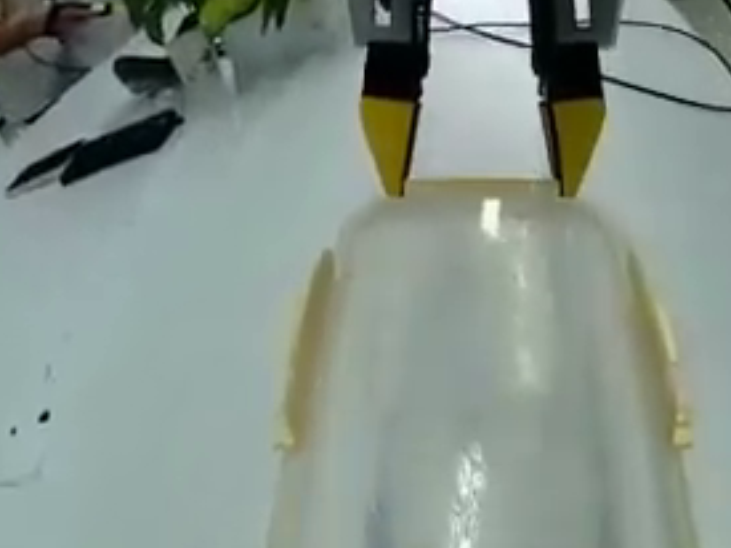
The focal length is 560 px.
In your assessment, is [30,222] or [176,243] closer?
[176,243]

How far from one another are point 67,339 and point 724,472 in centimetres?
46.8

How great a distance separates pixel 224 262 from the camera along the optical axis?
42.3 cm

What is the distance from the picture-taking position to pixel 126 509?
11.32 inches

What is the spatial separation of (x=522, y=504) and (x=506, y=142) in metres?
0.343

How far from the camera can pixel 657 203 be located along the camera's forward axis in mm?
370

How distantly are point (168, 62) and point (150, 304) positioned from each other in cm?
48.9

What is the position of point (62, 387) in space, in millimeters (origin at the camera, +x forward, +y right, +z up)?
(380, -234, -67)

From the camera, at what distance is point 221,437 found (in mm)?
306

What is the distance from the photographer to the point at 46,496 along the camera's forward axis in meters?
0.312

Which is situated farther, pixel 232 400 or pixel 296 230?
pixel 296 230

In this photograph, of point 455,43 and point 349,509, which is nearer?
point 349,509

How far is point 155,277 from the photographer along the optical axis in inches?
17.17

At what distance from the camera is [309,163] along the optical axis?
49.9 centimetres

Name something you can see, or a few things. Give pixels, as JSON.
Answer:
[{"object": "clear plastic container", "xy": [479, 437]}]

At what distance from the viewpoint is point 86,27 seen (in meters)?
1.172

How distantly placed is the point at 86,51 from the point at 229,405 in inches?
50.30

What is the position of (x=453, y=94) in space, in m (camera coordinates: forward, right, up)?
(0.548, 0.079, 0.185)
